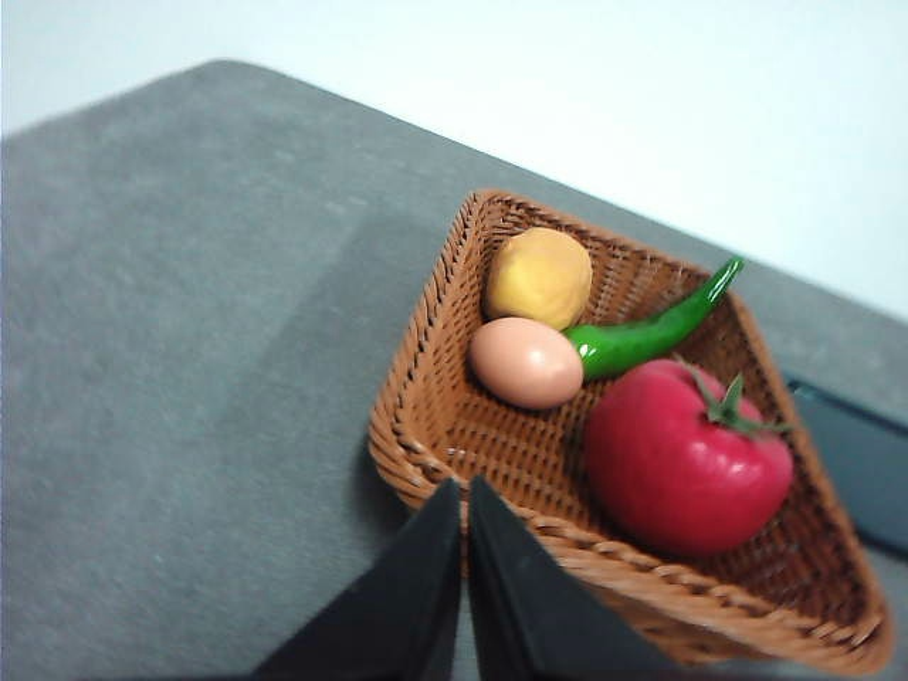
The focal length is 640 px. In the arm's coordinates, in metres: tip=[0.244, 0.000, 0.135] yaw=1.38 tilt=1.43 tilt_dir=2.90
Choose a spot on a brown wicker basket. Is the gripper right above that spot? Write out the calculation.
Brown wicker basket: pixel (424, 383)
Spot straight below the gripper: below the image
Offset right in the image ≈ 0.004 m
Offset up in the image ≈ 0.119 m
Image right, in the arm's axes = (cos(yaw), sin(yaw)) = (cos(1.38), sin(1.38)) = (0.190, 0.982)
Image up, in the arm's axes = (-sin(yaw), cos(yaw)) = (-0.982, 0.190)
Move = offset right × image right + offset up × image up = 0.004 × (0.190, 0.982) + 0.119 × (-0.982, 0.190) = (-0.116, 0.027) m
Target = tip + move = (0.244, 0.000) + (-0.116, 0.027) = (0.128, 0.027) m
Distance to move = √((-0.116)² + 0.027²) = 0.119 m
Lined up (within 0.02 m)? 0.119 ≥ 0.02, so no
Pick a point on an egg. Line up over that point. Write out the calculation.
Egg: pixel (525, 363)
Spot straight below the gripper: below the image
Offset right in the image ≈ 0.054 m
Offset up in the image ≈ 0.173 m
Image right, in the arm's axes = (cos(yaw), sin(yaw)) = (cos(1.38), sin(1.38)) = (0.190, 0.982)
Image up, in the arm's axes = (-sin(yaw), cos(yaw)) = (-0.982, 0.190)
Move = offset right × image right + offset up × image up = 0.054 × (0.190, 0.982) + 0.173 × (-0.982, 0.190) = (-0.160, 0.086) m
Target = tip + move = (0.244, 0.000) + (-0.160, 0.086) = (0.084, 0.086) m
Distance to move = √((-0.160)² + 0.086²) = 0.182 m
Lined up already (within 0.02 m)? 0.182 ≥ 0.02, so no
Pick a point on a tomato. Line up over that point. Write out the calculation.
Tomato: pixel (687, 463)
Spot straight below the gripper: below the image
Offset right in the image ≈ 0.106 m
Offset up in the image ≈ 0.100 m
Image right, in the arm's axes = (cos(yaw), sin(yaw)) = (cos(1.38), sin(1.38)) = (0.190, 0.982)
Image up, in the arm's axes = (-sin(yaw), cos(yaw)) = (-0.982, 0.190)
Move = offset right × image right + offset up × image up = 0.106 × (0.190, 0.982) + 0.100 × (-0.982, 0.190) = (-0.078, 0.123) m
Target = tip + move = (0.244, 0.000) + (-0.078, 0.123) = (0.166, 0.123) m
Distance to move = √((-0.078)² + 0.123²) = 0.146 m
Lined up already (within 0.02 m)? 0.146 ≥ 0.02, so no
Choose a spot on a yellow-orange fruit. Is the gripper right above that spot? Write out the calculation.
Yellow-orange fruit: pixel (539, 277)
Spot straight below the gripper: below the image
Offset right in the image ≈ 0.058 m
Offset up in the image ≈ 0.231 m
Image right, in the arm's axes = (cos(yaw), sin(yaw)) = (cos(1.38), sin(1.38)) = (0.190, 0.982)
Image up, in the arm's axes = (-sin(yaw), cos(yaw)) = (-0.982, 0.190)
Move = offset right × image right + offset up × image up = 0.058 × (0.190, 0.982) + 0.231 × (-0.982, 0.190) = (-0.216, 0.101) m
Target = tip + move = (0.244, 0.000) + (-0.216, 0.101) = (0.028, 0.101) m
Distance to move = √((-0.216)² + 0.101²) = 0.238 m
Lined up (within 0.02 m)? 0.238 ≥ 0.02, so no
